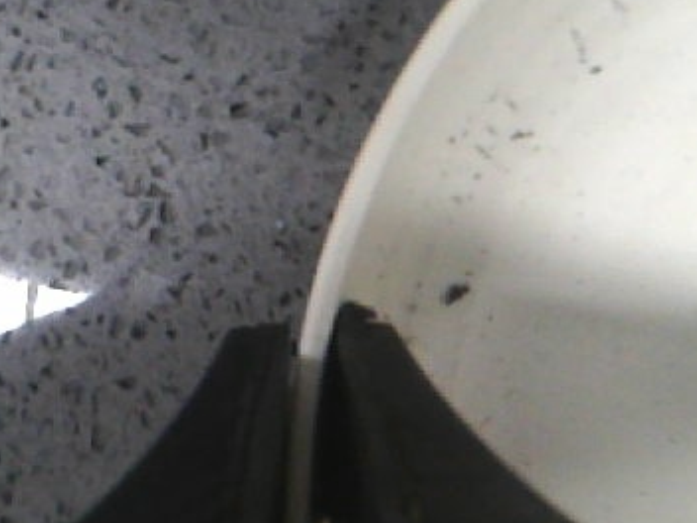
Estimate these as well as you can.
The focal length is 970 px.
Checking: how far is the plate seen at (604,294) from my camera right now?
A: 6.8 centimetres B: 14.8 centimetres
B: 14.8 centimetres
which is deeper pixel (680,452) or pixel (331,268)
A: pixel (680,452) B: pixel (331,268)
A: pixel (680,452)
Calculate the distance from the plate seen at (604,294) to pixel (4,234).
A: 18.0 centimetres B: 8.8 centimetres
B: 8.8 centimetres
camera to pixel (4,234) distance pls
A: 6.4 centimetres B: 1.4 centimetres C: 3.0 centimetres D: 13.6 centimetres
D: 13.6 centimetres
